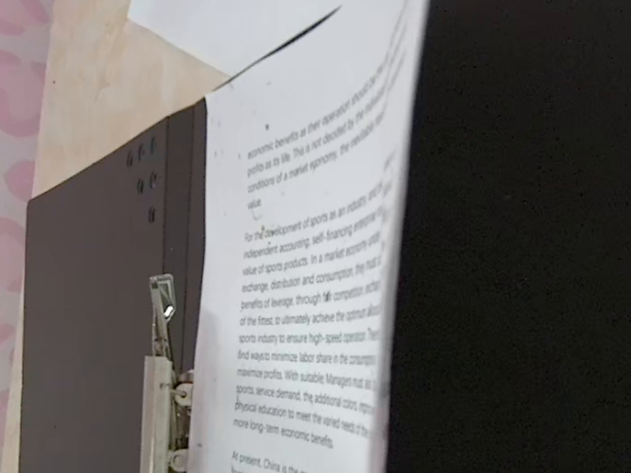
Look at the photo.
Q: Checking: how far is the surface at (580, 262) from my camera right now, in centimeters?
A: 12.0 centimeters.
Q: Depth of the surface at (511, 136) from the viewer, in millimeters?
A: 139 millimeters.
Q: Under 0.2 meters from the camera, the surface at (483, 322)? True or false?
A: True.
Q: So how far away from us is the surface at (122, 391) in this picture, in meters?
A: 0.298 meters.
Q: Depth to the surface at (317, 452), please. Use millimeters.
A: 175 millimeters.
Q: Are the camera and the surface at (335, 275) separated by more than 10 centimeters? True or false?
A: True.
